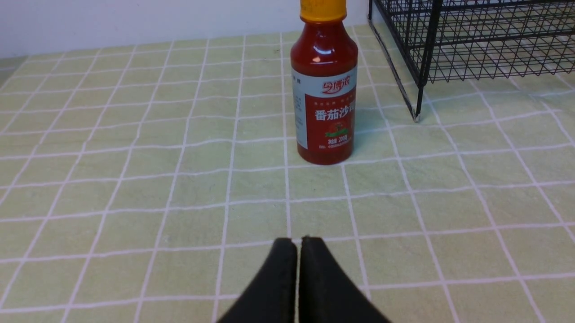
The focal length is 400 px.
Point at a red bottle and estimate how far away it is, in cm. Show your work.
Position in the image: (324, 50)
Endpoints: (292, 82), (356, 82)
Size in pixels = 356 - 292 = 64 px
Actual size ≈ 4.9 cm
Distance from the camera = focal length × actual size / size in pixels = 400 × 4.9 / 64 = 30.6 cm
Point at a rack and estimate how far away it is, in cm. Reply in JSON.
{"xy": [494, 24], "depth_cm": 50.8}
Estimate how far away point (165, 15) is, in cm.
53.3
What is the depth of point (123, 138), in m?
0.396
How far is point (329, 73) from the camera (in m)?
0.295
